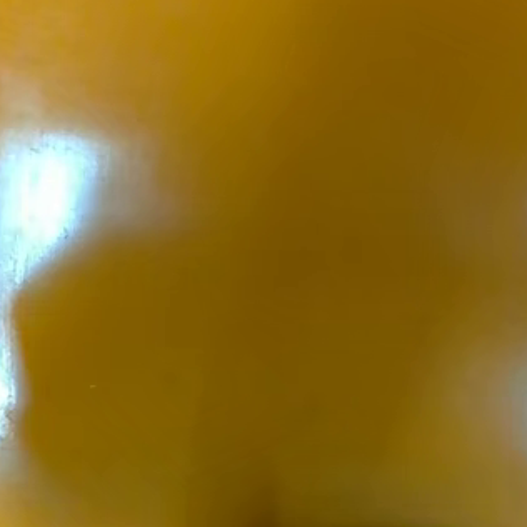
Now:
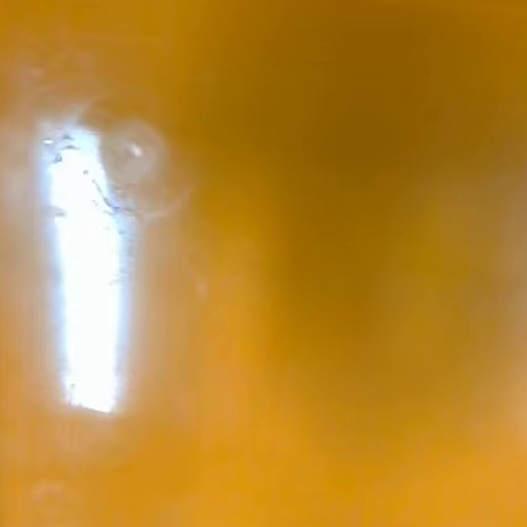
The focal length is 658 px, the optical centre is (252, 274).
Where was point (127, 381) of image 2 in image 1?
out of view
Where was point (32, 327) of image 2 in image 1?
out of view
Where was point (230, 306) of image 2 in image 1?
out of view
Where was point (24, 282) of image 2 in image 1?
out of view
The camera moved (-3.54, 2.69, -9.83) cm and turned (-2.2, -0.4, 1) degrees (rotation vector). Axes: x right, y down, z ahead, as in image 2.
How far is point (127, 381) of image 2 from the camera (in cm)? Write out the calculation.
Same point in image 1: out of view, so can't triangulate
Depth ≈ 21.1 cm
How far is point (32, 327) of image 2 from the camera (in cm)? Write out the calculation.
Same point in image 1: out of view, so can't triangulate
Depth ≈ 20.3 cm
